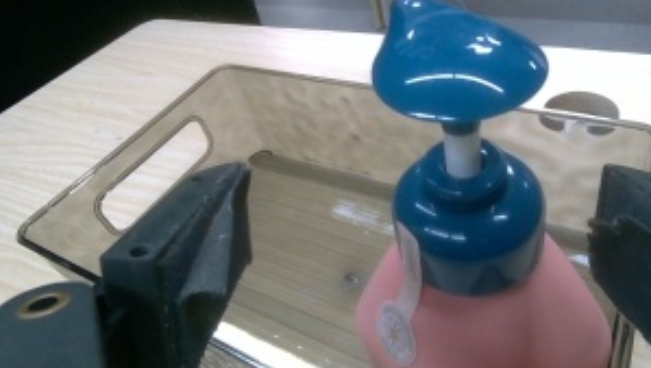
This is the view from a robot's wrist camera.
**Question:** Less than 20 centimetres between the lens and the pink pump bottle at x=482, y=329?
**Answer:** yes

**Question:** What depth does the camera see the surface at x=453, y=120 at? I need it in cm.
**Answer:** roughly 8.6 centimetres

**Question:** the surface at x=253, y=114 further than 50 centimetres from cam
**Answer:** no

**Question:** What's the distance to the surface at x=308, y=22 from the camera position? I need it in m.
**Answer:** roughly 2.102 metres

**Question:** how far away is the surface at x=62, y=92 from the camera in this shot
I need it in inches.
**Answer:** roughly 20.9 inches

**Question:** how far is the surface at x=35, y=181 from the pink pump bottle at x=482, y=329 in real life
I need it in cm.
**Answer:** roughly 41.0 centimetres

